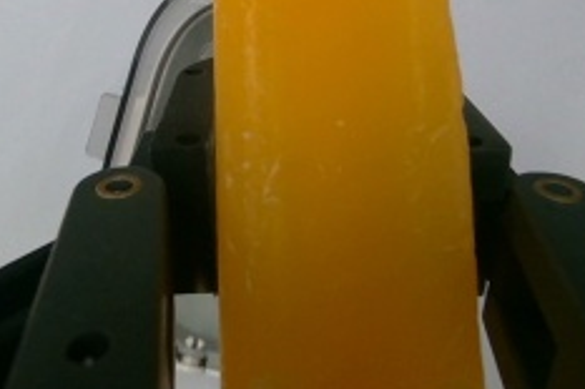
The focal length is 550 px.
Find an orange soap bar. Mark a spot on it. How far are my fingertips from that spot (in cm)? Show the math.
Where the fingertips would meet: pixel (295, 94), depth ≈ 10.8 cm
Orange soap bar: pixel (342, 181), depth ≈ 7.2 cm
Forward = object depth − fingertip depth = 7.2 − 10.8 = -3.6 cm
Right of the fingertips ≈ 0.5 cm
Down from the fingertips ≈ 1.3 cm
Total distance = √(forward² + right² + down²) = √((-3.6)² + 0.5² + 1.3²) = 3.9 cm
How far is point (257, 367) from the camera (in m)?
0.069
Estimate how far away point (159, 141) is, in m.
0.084
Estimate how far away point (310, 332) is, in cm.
6.9
